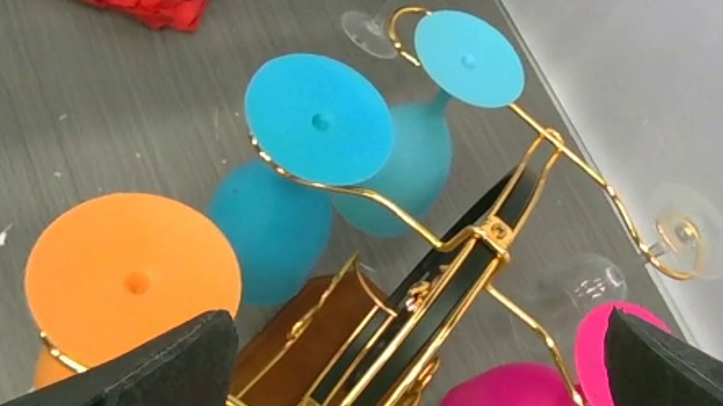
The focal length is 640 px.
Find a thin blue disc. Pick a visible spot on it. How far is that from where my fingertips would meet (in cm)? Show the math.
Where the fingertips would meet: at (416, 326), depth ~ 14.9 cm
Thin blue disc: at (316, 115), depth ~ 32.3 cm
Forward = object depth - fingertip depth = 32.3 - 14.9 = 17.4 cm
Right of the fingertips ~ -5.3 cm
Down from the fingertips ~ -8.5 cm
Distance = sqrt(forward**2 + right**2 + down**2) = sqrt(17.4**2 + (-5.3)**2 + (-8.5)**2) = 20.1 cm
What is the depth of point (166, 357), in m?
0.112
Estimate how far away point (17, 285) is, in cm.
48.4
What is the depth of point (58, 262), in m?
0.232
